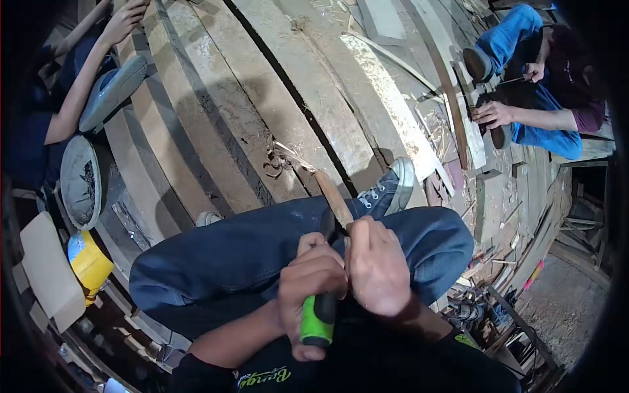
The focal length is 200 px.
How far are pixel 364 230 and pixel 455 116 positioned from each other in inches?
22.67

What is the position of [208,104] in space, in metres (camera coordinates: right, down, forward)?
(-0.244, -0.227, 0.393)

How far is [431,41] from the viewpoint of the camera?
406 mm

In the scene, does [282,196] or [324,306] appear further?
[282,196]

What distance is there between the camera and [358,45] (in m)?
0.414

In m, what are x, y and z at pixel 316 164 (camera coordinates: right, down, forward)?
(0.010, -0.076, 0.414)

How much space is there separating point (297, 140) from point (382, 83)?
0.296m

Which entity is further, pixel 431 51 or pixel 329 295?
pixel 431 51

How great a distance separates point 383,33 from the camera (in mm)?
371

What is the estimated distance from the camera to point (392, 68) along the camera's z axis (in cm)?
46.7

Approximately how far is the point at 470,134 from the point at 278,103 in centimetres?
60.0

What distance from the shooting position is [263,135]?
15.52 inches

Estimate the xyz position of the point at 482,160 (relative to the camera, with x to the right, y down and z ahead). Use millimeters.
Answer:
(606, -145, 515)

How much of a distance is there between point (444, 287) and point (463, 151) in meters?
0.526

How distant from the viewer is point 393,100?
0.462m

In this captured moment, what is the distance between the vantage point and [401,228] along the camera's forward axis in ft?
0.895

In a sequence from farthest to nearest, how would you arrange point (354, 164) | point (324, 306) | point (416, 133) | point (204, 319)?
point (416, 133) > point (354, 164) > point (204, 319) > point (324, 306)

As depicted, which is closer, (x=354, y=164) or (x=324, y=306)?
(x=324, y=306)

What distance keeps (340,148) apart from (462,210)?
0.581 m

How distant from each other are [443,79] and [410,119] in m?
0.229

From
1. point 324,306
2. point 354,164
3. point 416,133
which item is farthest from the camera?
point 416,133

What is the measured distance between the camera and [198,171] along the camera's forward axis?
441 millimetres

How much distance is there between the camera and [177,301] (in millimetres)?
214
